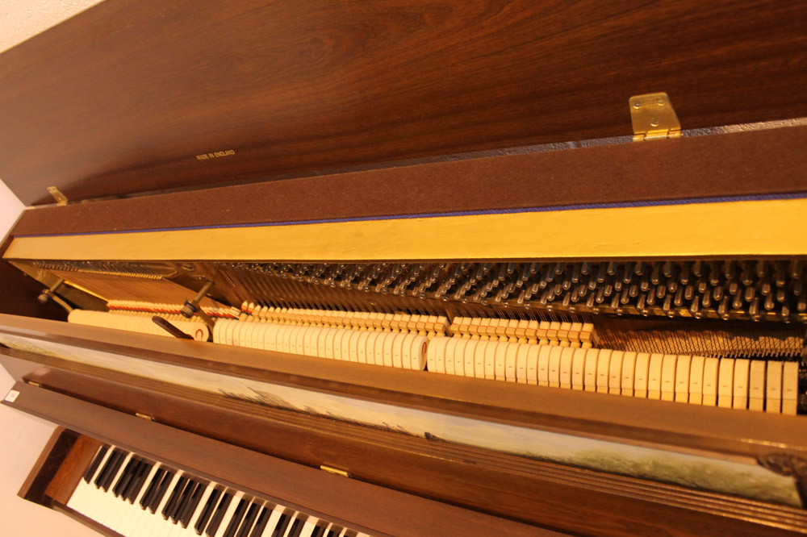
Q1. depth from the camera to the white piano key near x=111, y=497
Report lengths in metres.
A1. 1.375 m, roughly.

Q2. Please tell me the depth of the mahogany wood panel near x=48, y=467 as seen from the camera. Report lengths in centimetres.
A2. Around 144.8 cm.

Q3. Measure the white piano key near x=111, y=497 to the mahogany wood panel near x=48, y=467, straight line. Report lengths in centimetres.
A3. Straight line: 15.2 cm.

